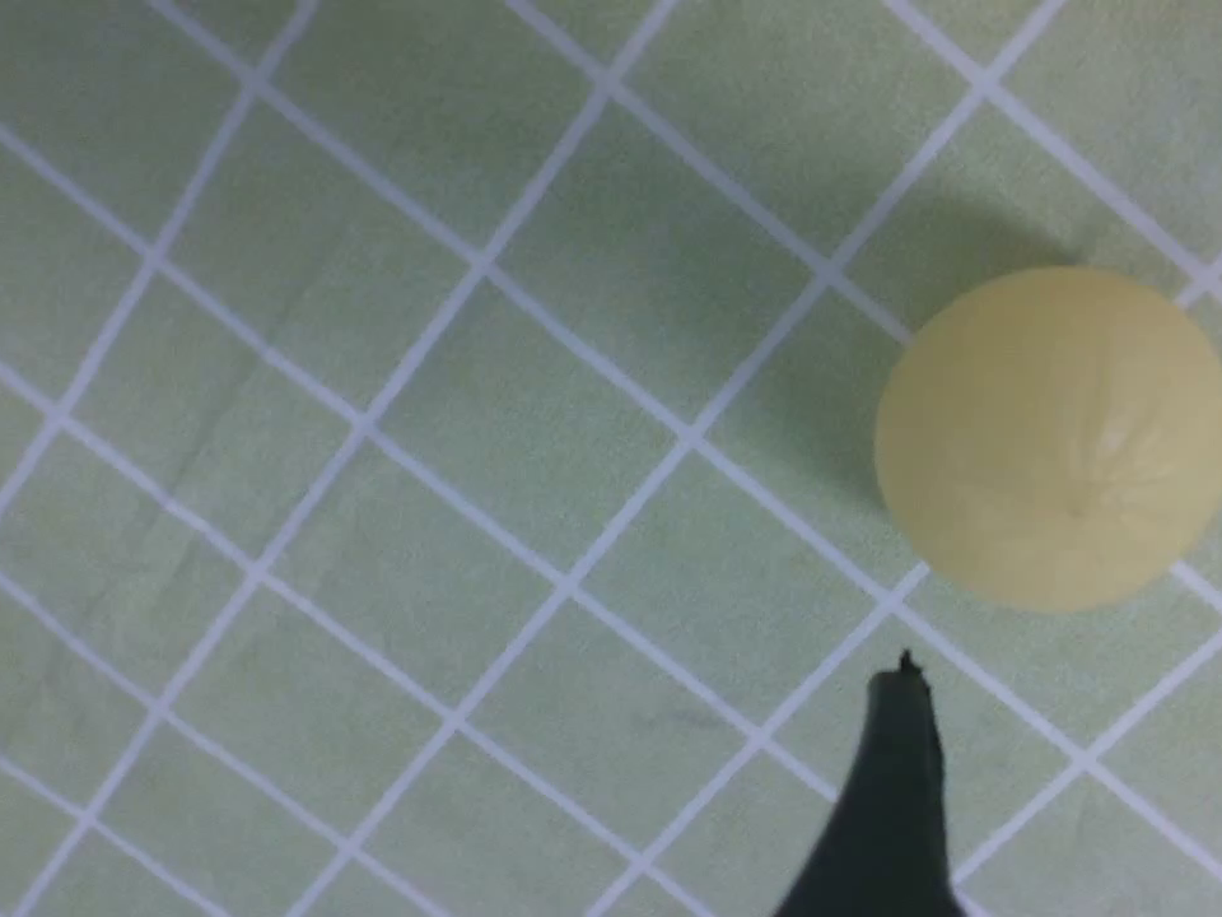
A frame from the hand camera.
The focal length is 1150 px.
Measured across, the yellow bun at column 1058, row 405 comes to 55 millimeters.
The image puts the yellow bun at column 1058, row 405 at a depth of 168 millimeters.
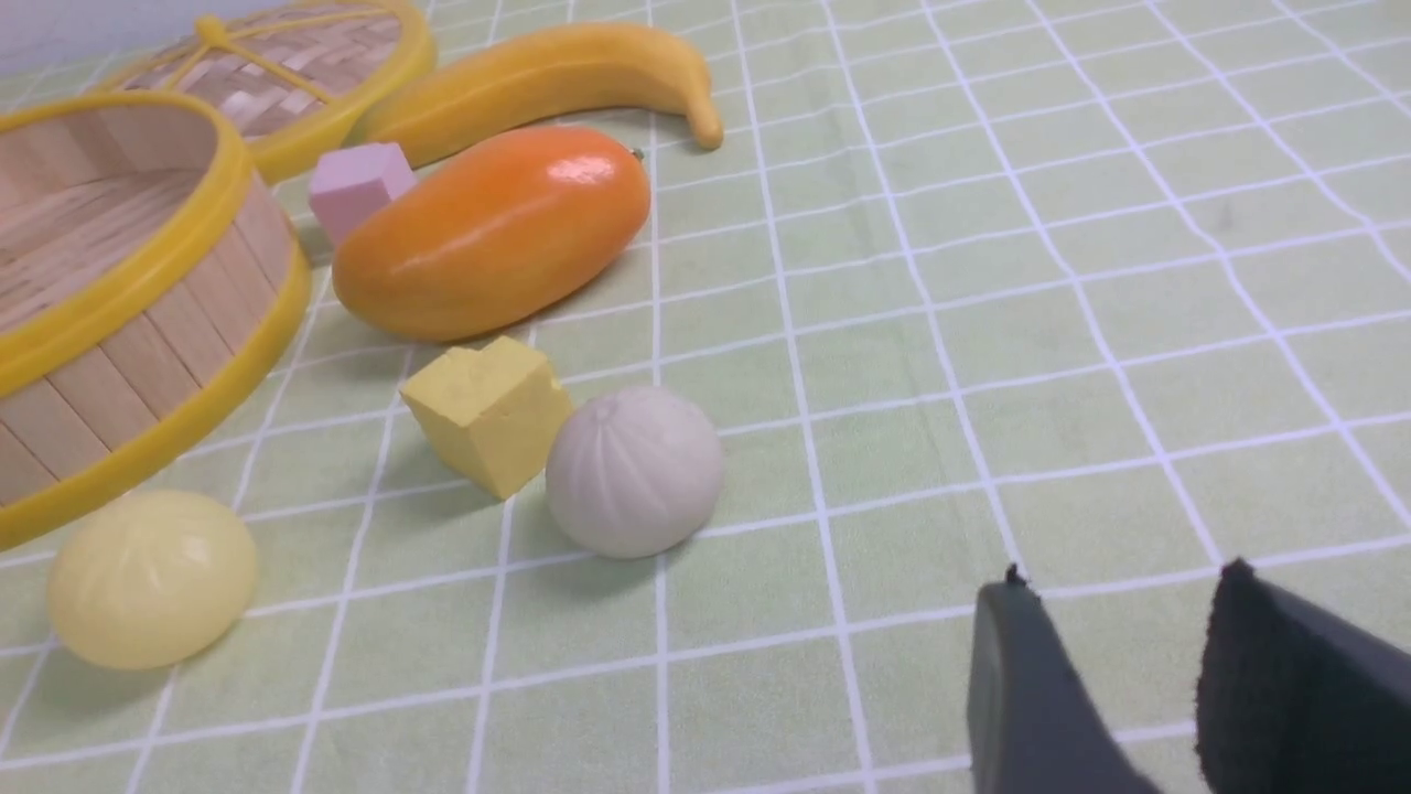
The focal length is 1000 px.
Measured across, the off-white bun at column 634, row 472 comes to 49 millimeters.
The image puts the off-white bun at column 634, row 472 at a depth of 270 millimeters.
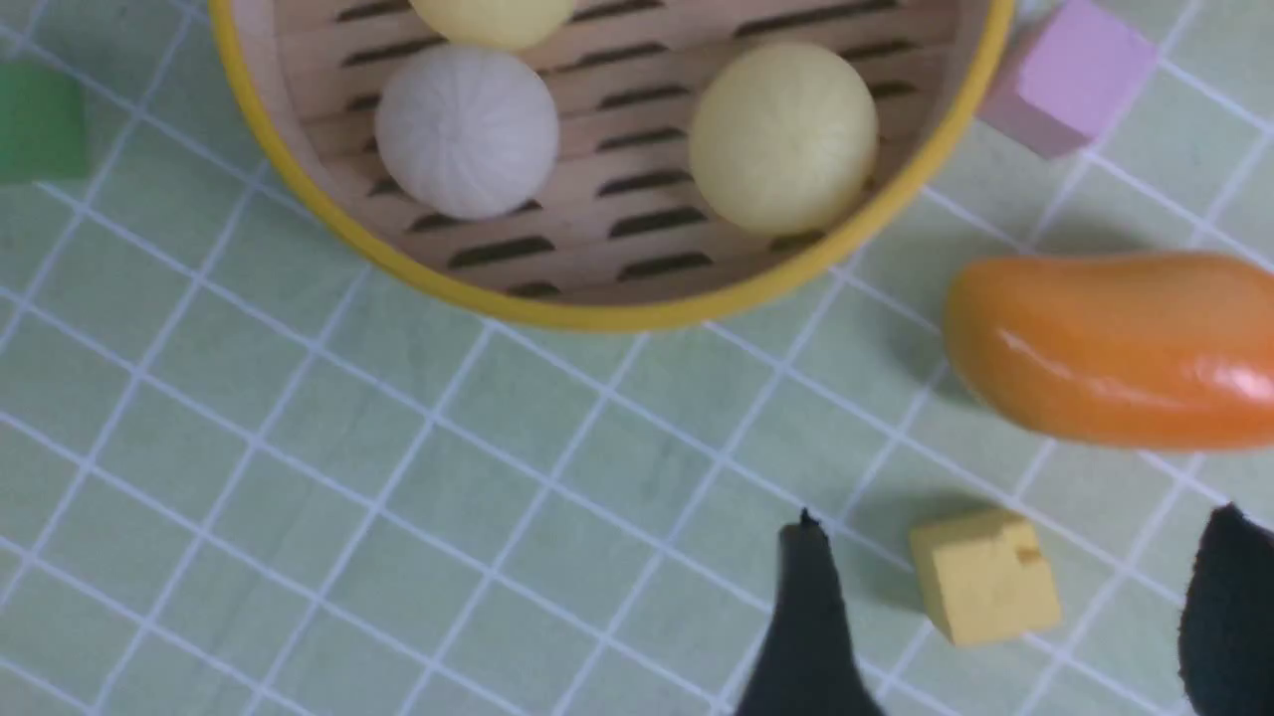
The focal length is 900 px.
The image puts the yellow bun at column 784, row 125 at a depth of 262 millimeters.
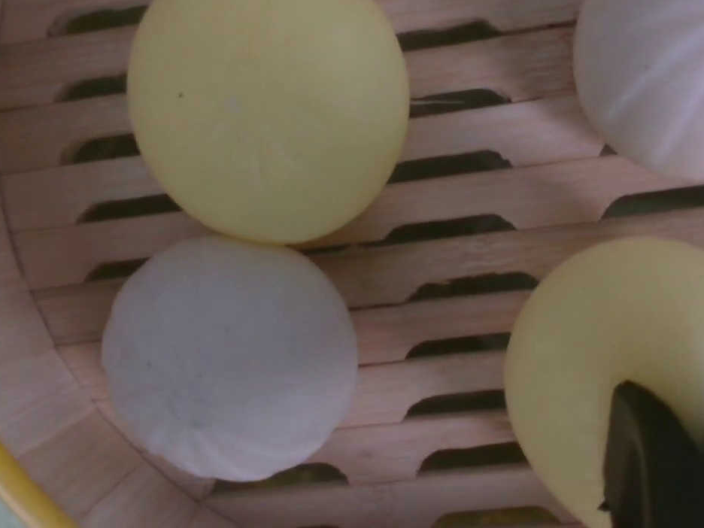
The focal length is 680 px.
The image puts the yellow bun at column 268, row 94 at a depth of 120 millimeters.
